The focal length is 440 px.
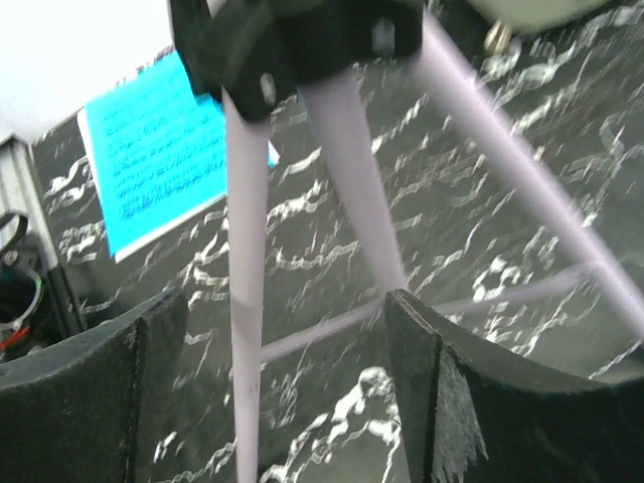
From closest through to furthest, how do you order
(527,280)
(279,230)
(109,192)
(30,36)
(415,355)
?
1. (415,355)
2. (527,280)
3. (279,230)
4. (109,192)
5. (30,36)

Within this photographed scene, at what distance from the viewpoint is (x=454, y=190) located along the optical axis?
1.304 feet

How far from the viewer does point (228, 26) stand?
0.107 metres

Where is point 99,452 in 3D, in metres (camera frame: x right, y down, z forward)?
(-0.044, 0.041, 0.083)

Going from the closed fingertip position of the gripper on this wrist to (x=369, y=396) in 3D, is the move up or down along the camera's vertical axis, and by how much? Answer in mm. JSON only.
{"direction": "down", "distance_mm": 99}

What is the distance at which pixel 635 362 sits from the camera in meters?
0.297

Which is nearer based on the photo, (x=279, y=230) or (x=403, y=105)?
(x=279, y=230)

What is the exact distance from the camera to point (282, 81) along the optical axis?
0.114m

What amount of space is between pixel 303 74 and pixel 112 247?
0.432 m

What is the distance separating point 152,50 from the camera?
64.6 cm

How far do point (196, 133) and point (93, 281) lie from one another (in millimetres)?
211

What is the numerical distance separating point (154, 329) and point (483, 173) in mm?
352

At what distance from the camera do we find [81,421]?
7.6cm

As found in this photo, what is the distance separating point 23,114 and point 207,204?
14.58 inches

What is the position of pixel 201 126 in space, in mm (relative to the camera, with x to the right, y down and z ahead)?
(-149, -142, 534)

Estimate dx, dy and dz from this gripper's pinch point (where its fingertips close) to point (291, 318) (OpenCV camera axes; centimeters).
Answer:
(-1.4, 4.8, 23.1)

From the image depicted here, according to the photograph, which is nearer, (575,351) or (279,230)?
(575,351)

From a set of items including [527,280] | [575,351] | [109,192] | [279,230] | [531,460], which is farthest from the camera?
[109,192]

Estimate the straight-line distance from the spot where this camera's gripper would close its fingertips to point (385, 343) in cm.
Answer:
21.8

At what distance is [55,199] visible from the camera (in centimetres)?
54.6

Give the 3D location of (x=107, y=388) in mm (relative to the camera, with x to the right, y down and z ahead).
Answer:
(-44, 30, 86)

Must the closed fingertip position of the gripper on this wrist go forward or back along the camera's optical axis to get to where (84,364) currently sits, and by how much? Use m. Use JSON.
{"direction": "back", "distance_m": 0.069}

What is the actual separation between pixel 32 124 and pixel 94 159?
159mm

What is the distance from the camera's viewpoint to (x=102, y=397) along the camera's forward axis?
0.277ft

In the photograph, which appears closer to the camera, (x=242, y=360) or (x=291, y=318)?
(x=242, y=360)

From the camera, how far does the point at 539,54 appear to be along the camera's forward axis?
447 millimetres

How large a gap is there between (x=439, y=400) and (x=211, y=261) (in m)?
0.368
